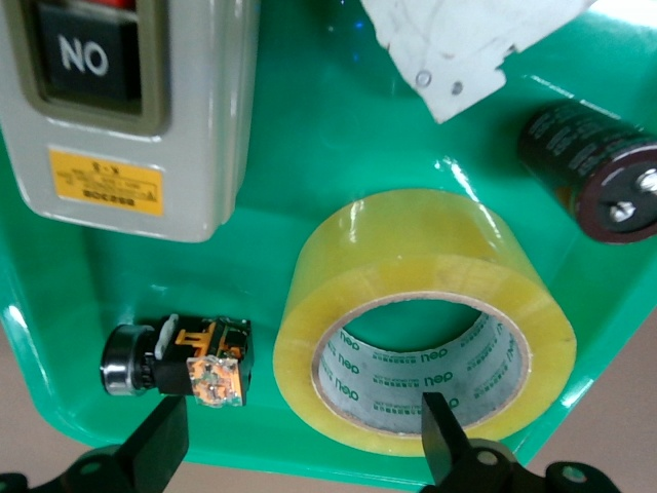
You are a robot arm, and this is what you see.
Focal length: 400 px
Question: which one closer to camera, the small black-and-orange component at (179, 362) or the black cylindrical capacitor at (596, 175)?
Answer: the black cylindrical capacitor

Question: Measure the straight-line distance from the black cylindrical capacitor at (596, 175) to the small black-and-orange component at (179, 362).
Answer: 177 millimeters

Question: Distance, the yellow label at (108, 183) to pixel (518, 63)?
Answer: 135 millimeters

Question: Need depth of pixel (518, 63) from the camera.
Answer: 133 millimeters

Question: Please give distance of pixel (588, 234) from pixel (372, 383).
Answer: 118 millimeters

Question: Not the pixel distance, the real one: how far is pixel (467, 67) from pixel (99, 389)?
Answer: 239 millimeters

